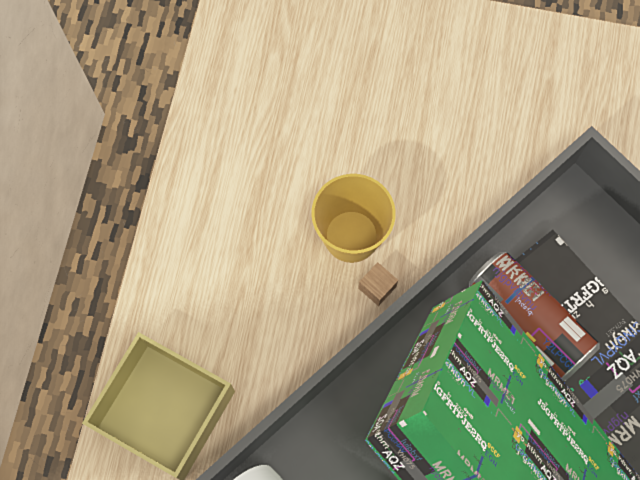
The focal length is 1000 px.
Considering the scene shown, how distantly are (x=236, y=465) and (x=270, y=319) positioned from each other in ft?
0.511

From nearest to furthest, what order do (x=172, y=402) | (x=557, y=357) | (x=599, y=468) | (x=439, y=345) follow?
1. (x=439, y=345)
2. (x=599, y=468)
3. (x=557, y=357)
4. (x=172, y=402)

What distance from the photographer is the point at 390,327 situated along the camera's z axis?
1.028m

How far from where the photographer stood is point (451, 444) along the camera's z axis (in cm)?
70.9

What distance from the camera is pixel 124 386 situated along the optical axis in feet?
3.356

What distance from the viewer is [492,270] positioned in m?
0.977

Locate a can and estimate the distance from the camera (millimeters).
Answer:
(538, 314), 961 millimeters

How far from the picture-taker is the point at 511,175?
109.3 cm

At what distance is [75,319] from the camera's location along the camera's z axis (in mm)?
1668

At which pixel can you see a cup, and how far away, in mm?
(353, 216), 1076 mm

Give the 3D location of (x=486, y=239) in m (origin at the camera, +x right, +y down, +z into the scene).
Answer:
(0.175, -0.001, 1.045)

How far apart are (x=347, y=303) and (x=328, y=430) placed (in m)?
0.134

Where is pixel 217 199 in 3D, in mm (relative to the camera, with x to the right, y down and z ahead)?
(-112, -44, 1086)

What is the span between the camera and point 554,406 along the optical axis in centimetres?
84.4

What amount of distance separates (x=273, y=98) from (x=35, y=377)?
76.8 cm

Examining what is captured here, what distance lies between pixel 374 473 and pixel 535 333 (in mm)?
213

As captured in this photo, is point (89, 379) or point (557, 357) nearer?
point (557, 357)

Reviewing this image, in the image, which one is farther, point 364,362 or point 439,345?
point 364,362

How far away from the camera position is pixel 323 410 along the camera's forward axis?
101.5cm
